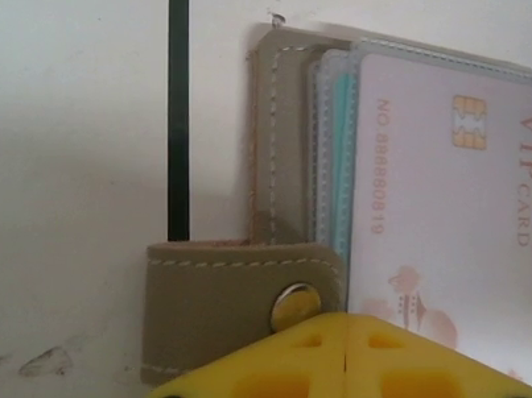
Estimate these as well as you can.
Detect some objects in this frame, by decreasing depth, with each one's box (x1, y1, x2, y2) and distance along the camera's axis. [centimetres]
- beige leather card holder: [249, 29, 350, 244], 10.8 cm
- beige leather card holder: [141, 242, 345, 384], 8.5 cm

